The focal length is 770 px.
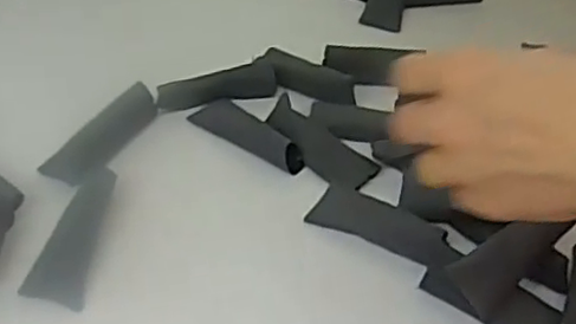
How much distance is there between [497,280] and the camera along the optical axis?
1.695 ft

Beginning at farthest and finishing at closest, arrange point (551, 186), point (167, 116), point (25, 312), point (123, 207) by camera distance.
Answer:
point (167, 116) → point (123, 207) → point (25, 312) → point (551, 186)

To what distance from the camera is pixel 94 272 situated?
0.552m

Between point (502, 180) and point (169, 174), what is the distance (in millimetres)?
351

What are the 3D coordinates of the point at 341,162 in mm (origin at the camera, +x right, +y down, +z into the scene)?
(44, 0, 623)

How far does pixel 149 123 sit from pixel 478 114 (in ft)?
1.287

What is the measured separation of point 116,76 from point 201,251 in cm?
20.5

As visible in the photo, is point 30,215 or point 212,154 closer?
point 30,215

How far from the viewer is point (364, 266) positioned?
562 mm

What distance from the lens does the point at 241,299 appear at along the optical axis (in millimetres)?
544

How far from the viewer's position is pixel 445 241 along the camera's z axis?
0.557 m

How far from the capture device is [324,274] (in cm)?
55.8

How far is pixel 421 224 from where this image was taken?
1.897 feet

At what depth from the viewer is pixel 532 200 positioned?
12.18 inches

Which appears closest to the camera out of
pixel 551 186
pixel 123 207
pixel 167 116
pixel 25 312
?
pixel 551 186

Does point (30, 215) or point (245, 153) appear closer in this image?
point (30, 215)

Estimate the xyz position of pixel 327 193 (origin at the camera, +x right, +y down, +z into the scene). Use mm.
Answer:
(31, 25, 608)

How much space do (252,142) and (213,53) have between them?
0.404 feet

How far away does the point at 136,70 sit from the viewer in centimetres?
69.9

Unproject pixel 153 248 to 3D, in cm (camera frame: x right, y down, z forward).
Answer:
(-9.8, 6.4, 57.0)

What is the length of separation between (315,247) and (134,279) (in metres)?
0.133
